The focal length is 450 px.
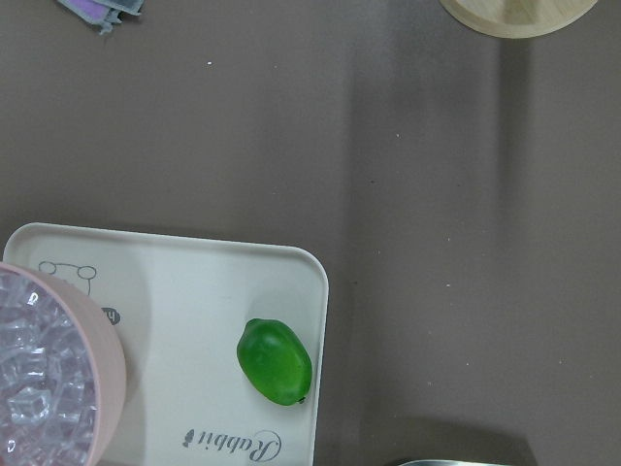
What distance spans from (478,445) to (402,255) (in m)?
0.16

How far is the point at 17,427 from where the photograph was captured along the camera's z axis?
350mm

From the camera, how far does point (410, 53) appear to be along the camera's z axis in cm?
37.9

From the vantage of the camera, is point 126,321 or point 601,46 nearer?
point 601,46

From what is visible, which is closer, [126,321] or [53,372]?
[53,372]

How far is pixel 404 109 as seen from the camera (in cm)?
37.8

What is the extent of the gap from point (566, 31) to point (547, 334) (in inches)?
9.56

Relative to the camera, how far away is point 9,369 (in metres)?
0.35

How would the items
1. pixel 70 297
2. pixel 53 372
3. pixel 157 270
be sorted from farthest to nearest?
pixel 157 270 > pixel 53 372 > pixel 70 297

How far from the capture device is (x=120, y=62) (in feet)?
1.39

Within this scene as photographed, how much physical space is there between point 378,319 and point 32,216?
0.34 m

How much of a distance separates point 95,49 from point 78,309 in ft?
0.84

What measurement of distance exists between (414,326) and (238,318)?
150 mm

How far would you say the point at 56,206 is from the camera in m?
0.43

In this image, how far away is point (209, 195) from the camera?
402mm

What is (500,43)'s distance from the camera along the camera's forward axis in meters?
0.37

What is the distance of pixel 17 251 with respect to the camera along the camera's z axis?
0.42 m

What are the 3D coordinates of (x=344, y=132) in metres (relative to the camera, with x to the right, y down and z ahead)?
(0.028, -0.085, 0.385)

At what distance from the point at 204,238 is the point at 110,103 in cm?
15.9

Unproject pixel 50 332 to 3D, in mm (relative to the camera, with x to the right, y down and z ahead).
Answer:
(-197, 76, 338)

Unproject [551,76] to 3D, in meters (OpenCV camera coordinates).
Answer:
(0.193, -0.125, 0.360)

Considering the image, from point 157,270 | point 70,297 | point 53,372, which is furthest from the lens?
point 157,270

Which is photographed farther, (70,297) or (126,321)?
(126,321)
